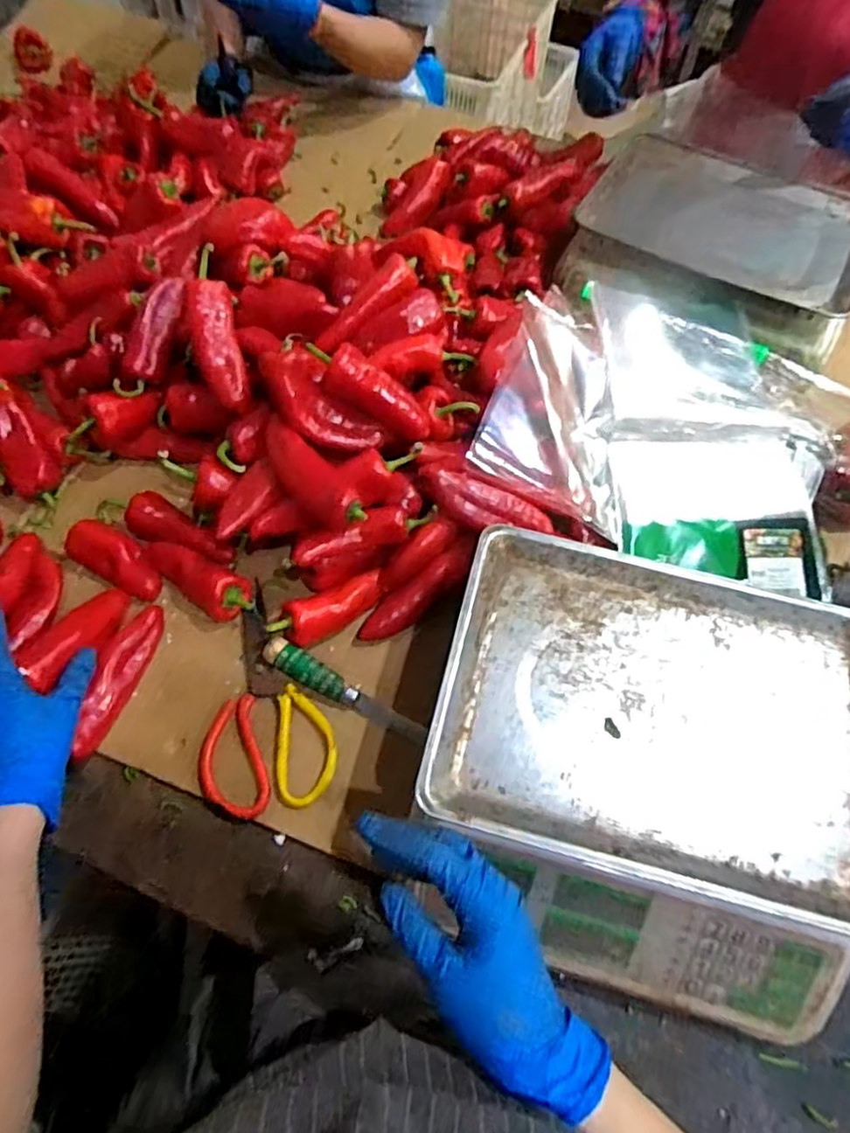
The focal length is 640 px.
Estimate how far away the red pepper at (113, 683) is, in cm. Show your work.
Endpoints: (156, 605), (73, 760)
Real span: about 16.2 cm
Span in pixels = sqrt((156 - 73)^2 + (760 - 605)^2) = 176 px
Distance from the camera = focal length * real span / span in pixels = 640 * 16.2 / 176 = 58.9 cm
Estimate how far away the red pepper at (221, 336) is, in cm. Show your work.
Endpoints: (200, 275), (228, 410)
Real span: about 13.4 cm
Span in pixels = sqrt((228 - 200)^2 + (410 - 275)^2) = 138 px
Distance from the camera = focal length * real span / span in pixels = 640 * 13.4 / 138 = 62.1 cm
